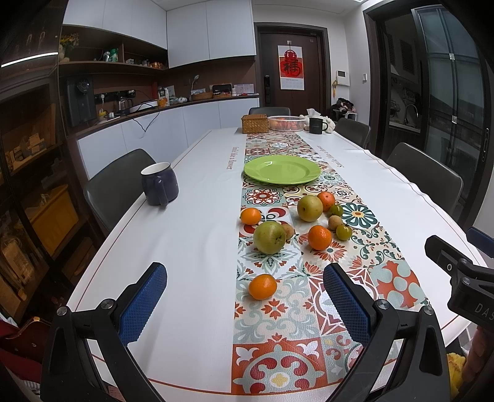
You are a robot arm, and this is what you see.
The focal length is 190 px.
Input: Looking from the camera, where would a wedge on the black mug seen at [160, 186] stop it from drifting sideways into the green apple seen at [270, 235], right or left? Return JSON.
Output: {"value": "right"}
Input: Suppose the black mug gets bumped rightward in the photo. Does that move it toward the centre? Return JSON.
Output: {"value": "yes"}
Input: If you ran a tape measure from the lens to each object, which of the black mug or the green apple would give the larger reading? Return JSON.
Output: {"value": "the black mug"}
